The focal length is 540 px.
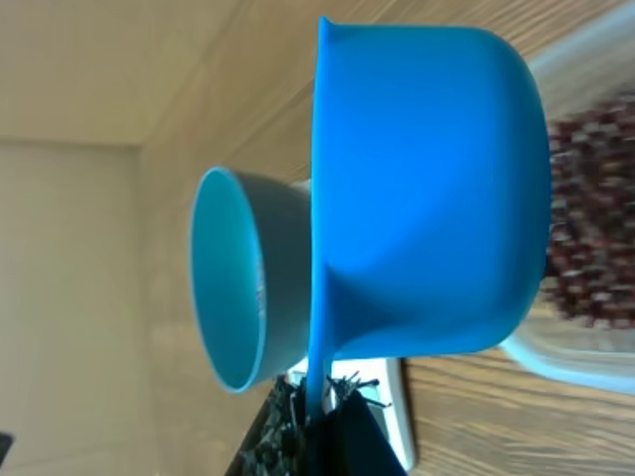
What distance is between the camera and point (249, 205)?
1.125ft

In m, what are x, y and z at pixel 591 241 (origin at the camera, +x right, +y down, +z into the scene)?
(0.106, 0.001, 0.204)

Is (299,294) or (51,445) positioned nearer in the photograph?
(299,294)

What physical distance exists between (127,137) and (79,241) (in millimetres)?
230

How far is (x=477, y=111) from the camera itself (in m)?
0.105

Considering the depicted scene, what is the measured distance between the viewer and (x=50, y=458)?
40.78 inches

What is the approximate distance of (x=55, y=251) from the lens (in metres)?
1.059

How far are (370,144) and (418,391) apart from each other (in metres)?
0.299

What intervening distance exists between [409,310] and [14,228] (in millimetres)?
1088

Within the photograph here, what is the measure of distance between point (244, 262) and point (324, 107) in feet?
1.269

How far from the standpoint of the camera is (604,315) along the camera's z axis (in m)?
0.203

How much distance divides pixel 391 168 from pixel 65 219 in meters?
1.100

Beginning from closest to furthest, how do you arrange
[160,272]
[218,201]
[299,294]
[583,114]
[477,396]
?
[583,114], [477,396], [299,294], [218,201], [160,272]

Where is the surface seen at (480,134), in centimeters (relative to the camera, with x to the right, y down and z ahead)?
(3.2, -2.0, 10.4)

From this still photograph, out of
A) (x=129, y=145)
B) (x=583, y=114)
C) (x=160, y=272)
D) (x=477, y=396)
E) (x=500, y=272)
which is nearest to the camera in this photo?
(x=500, y=272)

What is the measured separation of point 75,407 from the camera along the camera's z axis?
1.063 meters

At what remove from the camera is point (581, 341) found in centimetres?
21.1

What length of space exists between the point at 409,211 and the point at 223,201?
14.40 inches

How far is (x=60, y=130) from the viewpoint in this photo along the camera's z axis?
1.010m

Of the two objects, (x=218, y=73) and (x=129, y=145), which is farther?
(x=129, y=145)

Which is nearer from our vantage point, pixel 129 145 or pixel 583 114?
pixel 583 114

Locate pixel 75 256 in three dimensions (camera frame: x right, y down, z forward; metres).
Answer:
(-0.483, 0.036, 1.081)

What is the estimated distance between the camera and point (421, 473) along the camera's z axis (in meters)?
0.373
